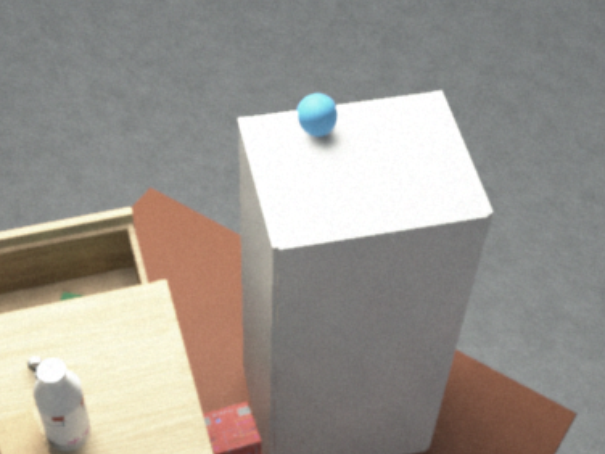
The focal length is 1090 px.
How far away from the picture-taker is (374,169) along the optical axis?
1340 mm

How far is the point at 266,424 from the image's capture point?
1627mm

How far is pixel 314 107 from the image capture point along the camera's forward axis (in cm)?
133.4

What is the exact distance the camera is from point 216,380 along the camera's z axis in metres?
1.835

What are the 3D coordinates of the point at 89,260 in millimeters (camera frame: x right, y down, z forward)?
(-309, 48, 1594)

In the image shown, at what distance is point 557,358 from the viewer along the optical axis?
9.476ft

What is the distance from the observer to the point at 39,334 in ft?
4.607

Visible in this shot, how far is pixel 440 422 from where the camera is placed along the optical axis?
1797 mm

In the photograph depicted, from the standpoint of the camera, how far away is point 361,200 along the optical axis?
130.8 centimetres

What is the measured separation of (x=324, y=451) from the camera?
168.2 cm
